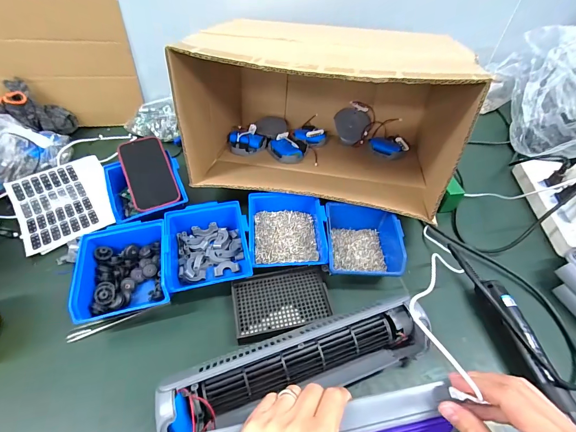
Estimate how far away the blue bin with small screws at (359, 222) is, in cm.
48.7
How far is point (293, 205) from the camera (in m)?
0.465
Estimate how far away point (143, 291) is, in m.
0.414
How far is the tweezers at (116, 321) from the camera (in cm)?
42.7
